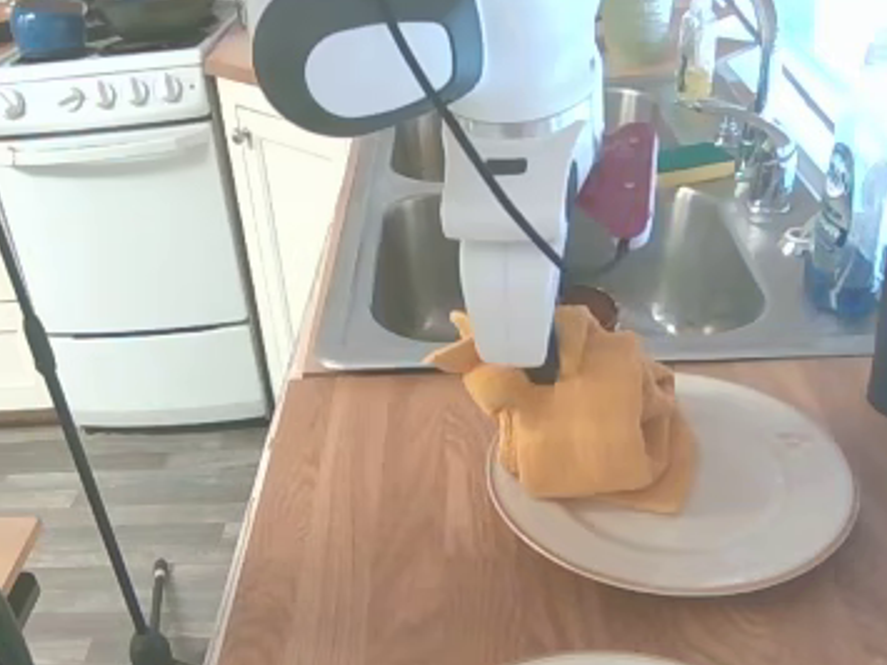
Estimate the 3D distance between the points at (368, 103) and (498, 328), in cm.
14.0
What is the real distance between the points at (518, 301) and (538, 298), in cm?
1.1
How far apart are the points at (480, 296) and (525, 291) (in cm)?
2.4
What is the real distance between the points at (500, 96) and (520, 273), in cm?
9.0
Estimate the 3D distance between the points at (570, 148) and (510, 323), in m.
0.095
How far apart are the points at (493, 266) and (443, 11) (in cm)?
13.1
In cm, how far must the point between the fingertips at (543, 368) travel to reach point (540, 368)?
1.4
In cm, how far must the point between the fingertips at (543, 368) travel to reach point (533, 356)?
14.8
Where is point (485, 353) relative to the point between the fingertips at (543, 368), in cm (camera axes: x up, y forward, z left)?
0.9, -13.6, 5.8
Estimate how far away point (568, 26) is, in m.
0.471
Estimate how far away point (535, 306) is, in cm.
51.1
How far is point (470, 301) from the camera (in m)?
0.521
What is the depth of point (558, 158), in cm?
50.0
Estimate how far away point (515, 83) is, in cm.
48.8
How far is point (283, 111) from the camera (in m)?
0.485
